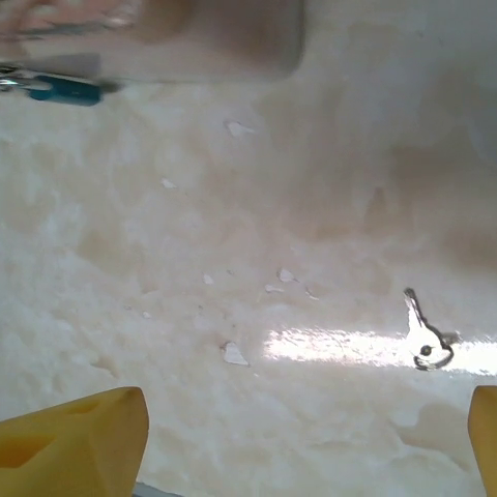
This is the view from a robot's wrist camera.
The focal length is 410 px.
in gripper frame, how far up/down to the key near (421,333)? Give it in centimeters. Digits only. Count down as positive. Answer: 3.1
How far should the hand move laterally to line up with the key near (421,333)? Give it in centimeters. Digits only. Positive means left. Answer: -4.8
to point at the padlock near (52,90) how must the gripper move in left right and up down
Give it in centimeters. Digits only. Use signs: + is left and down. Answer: 11.8, -5.9
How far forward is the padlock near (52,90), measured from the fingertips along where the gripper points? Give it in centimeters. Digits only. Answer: 13.4
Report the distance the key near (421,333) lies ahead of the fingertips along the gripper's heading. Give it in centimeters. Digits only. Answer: 6.9
